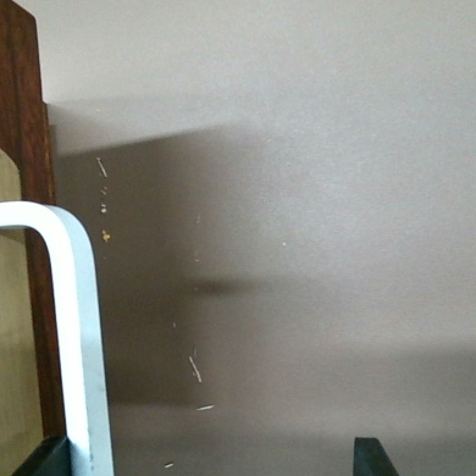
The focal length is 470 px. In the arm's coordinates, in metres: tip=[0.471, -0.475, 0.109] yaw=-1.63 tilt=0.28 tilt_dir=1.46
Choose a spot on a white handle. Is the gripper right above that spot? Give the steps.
White handle: pixel (64, 233)
Where the gripper would land: (284, 361)
Offset right in the picture: about -0.035 m
Offset up in the picture: about 0.076 m
Picture right, in the arm's axes = (cos(yaw), sin(yaw)) = (cos(-1.63), sin(-1.63)) = (-0.059, -0.998)
Picture up, in the arm's axes = (-sin(yaw), cos(yaw)) = (0.998, -0.059)
Move = offset right * picture right + offset up * picture up = -0.035 * (-0.059, -0.998) + 0.076 * (0.998, -0.059) = (0.078, 0.030) m
Target = tip + move = (0.471, -0.475) + (0.078, 0.030) = (0.549, -0.445) m
Length of the move = sqrt(0.078^2 + 0.030^2) = 0.084 m
Lined up (within 0.02 m)? 0.084 >= 0.02, so no
